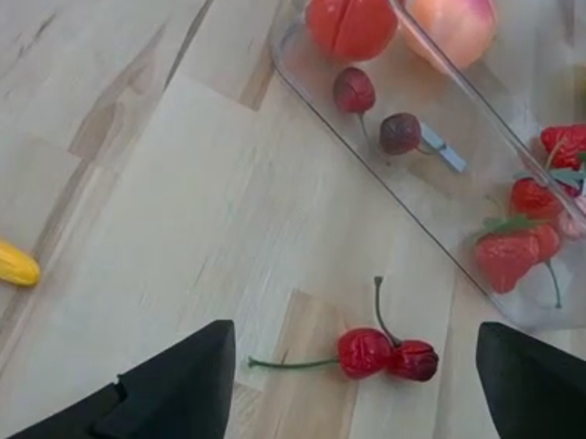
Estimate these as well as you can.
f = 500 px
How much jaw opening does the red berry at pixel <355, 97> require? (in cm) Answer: I'd estimate 2.2 centimetres.
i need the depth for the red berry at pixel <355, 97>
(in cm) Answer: It's 26.2 centimetres away.
